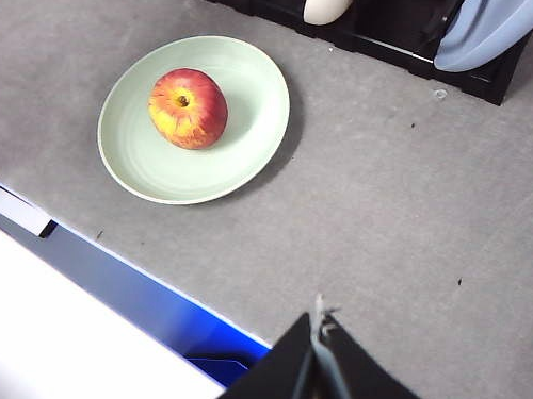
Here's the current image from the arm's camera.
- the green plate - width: 0.195 m
